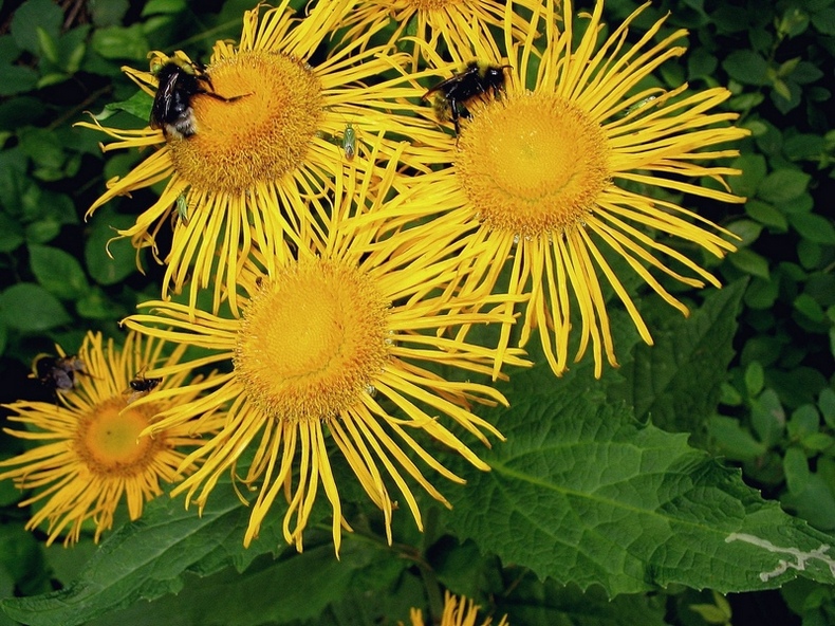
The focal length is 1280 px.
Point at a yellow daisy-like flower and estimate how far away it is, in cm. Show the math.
Pixel: (334, 369)
Edges: (175, 490), (483, 296)
Span in pixels = √((483 - 175)² + (490 - 296)²) = 364 px
True span ≈ 7.6 cm
Distance = focal length × true span / span in pixels = 1280 × 7.6 / 364 = 26.7 cm
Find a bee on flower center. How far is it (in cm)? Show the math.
Pixel: (181, 96)
Edges: (166, 136), (193, 63)
Span in pixels = √((193 - 166)² + (136 - 63)²) = 78 px
True span ≈ 1.7 cm
Distance = focal length × true span / span in pixels = 1280 × 1.7 / 78 = 27.9 cm
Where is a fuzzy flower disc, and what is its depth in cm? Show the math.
Pixel: (312, 342)
Edges: (263, 409), (358, 272)
Span in pixels = √((358 - 263)² + (409 - 272)²) = 167 px
True span ≈ 3.5 cm
Distance = focal length × true span / span in pixels = 1280 × 3.5 / 167 = 26.8 cm
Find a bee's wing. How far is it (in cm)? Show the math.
Pixel: (163, 99)
Edges: (153, 127), (172, 72)
Span in pixels = √((172 - 153)² + (127 - 72)²) = 58 px
True span ≈ 1.3 cm
Distance = focal length × true span / span in pixels = 1280 × 1.3 / 58 = 28.7 cm
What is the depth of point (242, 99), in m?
0.285
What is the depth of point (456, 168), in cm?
28.3
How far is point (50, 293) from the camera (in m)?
0.397
